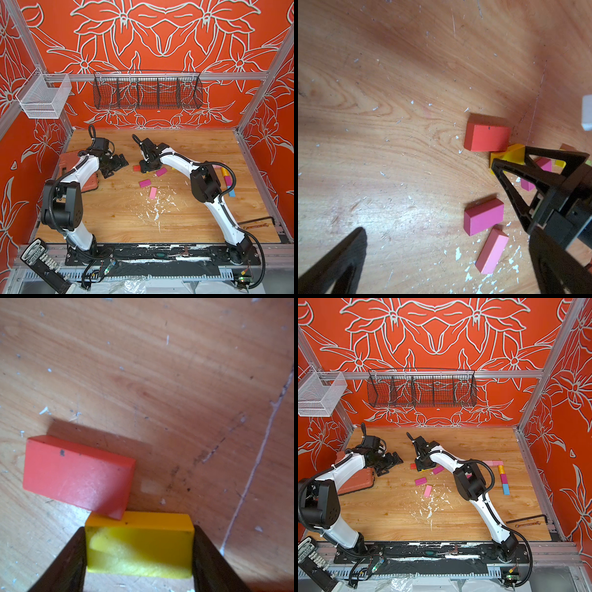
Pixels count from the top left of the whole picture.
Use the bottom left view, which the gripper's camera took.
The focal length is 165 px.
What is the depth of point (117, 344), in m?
0.095
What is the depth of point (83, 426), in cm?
10.4
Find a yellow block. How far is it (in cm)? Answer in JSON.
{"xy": [139, 544], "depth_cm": 8.4}
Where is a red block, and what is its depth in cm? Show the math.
Location: (78, 473)
Endpoints: (24, 461), (130, 490)
Span in the image = √((130 − 24)² + (490 − 461)²) = 110 px
Actual span ≈ 6.2 cm
Distance from the camera = focal length × actual span / span in the image = 165 × 6.2 / 110 = 9.3 cm
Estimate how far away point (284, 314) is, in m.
0.081
